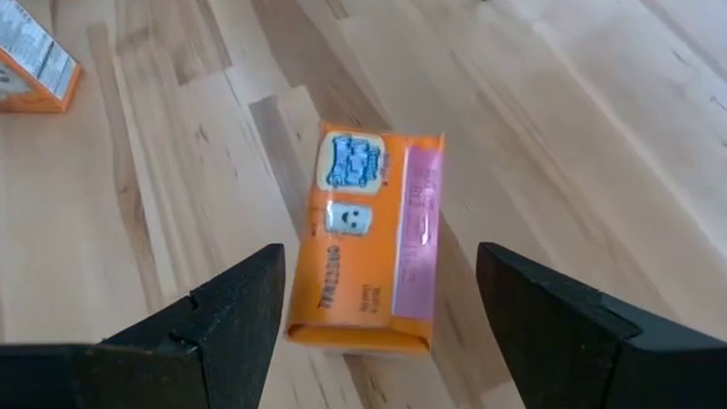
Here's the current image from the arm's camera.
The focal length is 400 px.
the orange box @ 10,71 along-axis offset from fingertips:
17.3 cm
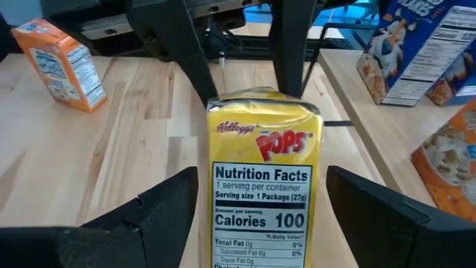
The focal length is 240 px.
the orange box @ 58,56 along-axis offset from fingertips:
23.9 cm
